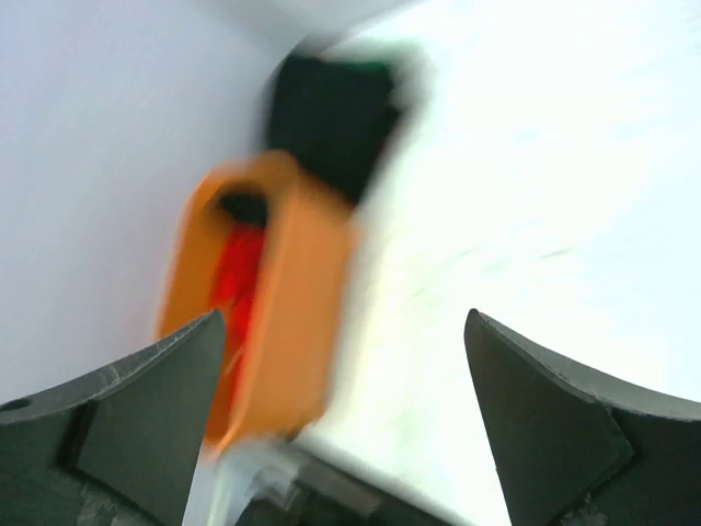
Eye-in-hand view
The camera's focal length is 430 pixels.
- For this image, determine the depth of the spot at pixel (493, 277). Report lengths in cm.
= 49.5
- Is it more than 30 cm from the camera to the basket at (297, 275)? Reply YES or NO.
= YES
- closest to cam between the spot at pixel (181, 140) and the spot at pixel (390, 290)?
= spot at pixel (390, 290)
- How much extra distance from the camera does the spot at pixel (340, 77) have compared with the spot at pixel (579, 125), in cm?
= 17.3
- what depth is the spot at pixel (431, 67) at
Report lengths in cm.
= 63.3
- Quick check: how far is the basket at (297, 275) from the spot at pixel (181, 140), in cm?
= 33.4
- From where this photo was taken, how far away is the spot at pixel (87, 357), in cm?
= 62.3
